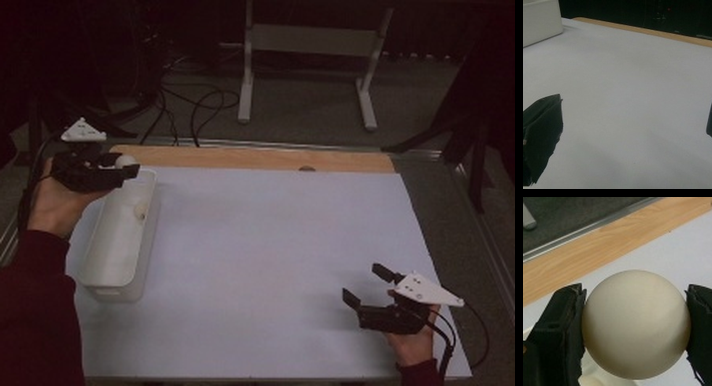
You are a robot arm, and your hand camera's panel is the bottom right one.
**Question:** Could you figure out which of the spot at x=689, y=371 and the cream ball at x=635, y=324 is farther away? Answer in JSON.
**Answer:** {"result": "spot at x=689, y=371"}

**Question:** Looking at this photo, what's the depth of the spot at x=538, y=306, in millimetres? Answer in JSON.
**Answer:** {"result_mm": 364}

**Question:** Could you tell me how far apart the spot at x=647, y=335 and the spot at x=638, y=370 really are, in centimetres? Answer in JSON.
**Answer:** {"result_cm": 1.3}

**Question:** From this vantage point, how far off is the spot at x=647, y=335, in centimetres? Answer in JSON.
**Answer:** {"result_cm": 8.8}

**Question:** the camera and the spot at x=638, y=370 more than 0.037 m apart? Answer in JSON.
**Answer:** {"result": true}

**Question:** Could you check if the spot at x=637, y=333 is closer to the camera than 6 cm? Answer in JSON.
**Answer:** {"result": false}

